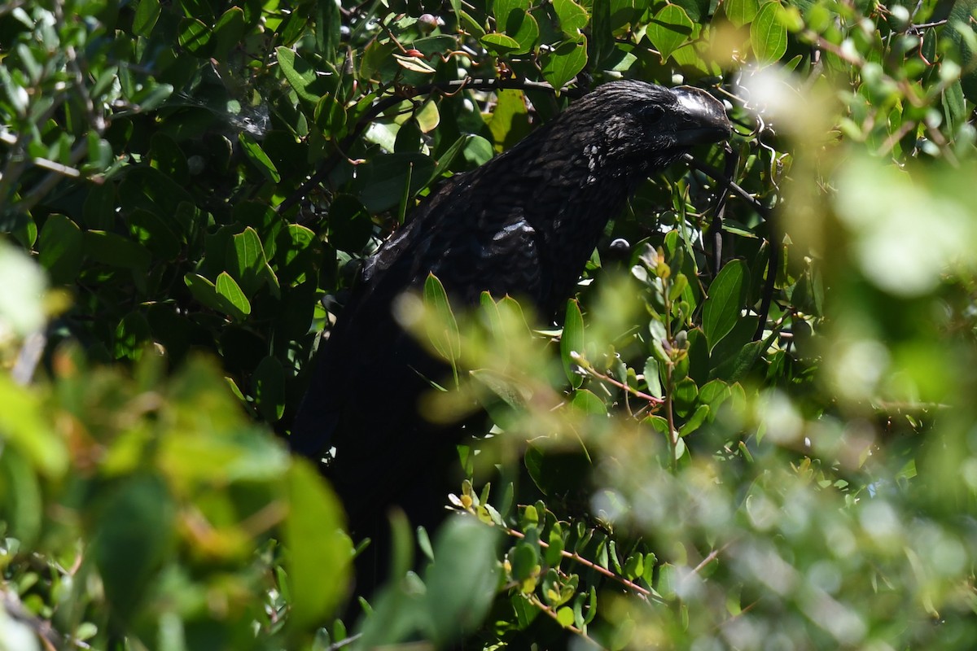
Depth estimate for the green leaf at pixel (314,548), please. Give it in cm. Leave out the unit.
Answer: 39.6
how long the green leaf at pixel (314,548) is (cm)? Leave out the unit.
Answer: 4.3
